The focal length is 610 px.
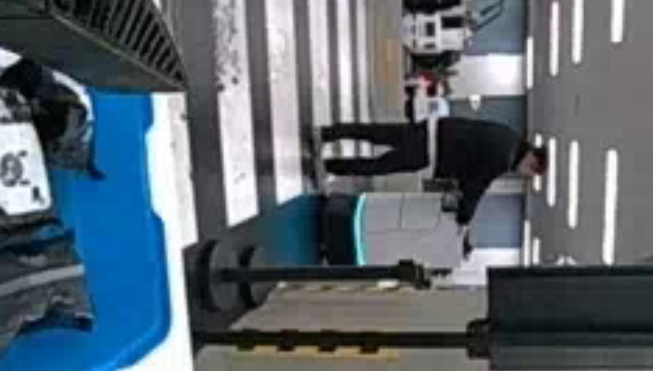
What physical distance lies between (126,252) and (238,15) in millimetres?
2660

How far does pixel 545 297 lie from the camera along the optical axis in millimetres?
1766

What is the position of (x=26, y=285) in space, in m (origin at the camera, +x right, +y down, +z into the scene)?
(-0.211, 0.072, 0.448)

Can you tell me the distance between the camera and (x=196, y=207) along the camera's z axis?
8.430 ft

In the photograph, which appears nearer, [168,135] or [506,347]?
[168,135]

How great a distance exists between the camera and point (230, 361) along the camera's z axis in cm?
277.1

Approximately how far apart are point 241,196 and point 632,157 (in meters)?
4.334

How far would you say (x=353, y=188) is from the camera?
5849mm

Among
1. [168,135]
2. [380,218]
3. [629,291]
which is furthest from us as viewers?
[380,218]

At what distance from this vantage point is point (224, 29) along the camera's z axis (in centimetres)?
289.9

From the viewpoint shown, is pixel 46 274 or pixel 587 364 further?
pixel 587 364

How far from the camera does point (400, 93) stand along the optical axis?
8559mm

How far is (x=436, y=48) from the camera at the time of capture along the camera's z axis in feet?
31.939

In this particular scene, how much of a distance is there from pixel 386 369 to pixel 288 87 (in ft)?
6.434

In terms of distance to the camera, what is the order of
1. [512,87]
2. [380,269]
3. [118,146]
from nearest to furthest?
[118,146] < [380,269] < [512,87]

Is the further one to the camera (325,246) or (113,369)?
(325,246)

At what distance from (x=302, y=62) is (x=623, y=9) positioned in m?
3.982

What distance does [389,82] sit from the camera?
25.820 feet

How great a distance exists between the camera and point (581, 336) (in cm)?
168.0

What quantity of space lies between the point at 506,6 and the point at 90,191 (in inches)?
451.43

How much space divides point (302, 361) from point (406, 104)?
752.1 cm

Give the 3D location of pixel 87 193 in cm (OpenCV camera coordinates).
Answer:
(-21.4, 0.9, 57.6)

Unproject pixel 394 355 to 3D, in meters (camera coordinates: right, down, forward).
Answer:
(0.303, 0.751, 2.596)
